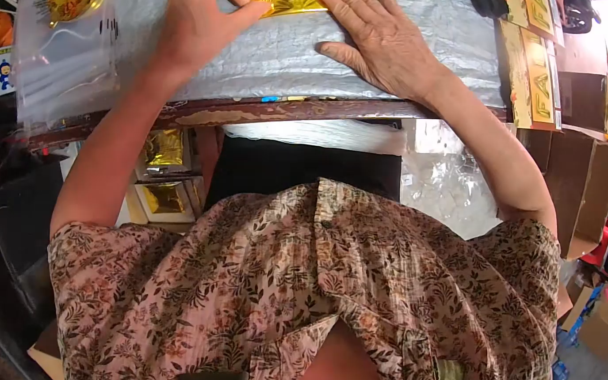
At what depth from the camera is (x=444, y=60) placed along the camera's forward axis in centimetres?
29.1

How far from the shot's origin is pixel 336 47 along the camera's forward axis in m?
0.26

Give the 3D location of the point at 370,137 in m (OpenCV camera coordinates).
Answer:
(0.122, -0.092, 0.477)

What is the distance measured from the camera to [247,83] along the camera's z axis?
277 millimetres

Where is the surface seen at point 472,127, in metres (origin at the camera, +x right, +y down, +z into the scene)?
(0.185, -0.063, 0.249)

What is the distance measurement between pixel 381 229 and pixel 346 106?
0.14 metres

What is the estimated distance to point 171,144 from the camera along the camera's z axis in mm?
765

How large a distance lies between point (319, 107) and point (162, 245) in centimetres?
25.3

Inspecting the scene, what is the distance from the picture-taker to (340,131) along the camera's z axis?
477 mm

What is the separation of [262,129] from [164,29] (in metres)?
0.26

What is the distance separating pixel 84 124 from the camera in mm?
266

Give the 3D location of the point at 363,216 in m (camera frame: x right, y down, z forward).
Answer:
(0.070, 0.032, 0.318)

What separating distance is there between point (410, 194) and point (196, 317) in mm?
1120

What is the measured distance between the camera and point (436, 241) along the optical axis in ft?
1.00

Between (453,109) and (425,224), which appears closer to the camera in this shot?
(453,109)

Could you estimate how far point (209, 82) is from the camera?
272 millimetres

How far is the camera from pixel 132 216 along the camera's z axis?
31.50 inches

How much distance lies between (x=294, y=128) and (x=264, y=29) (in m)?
0.21

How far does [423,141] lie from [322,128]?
0.59 m
